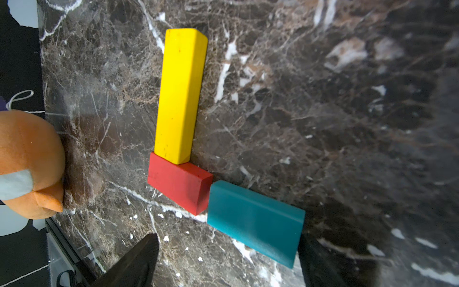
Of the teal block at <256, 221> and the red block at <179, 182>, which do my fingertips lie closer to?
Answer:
the teal block
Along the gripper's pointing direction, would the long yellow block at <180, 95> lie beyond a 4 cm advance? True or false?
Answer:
true
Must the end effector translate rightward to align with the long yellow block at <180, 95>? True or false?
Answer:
false
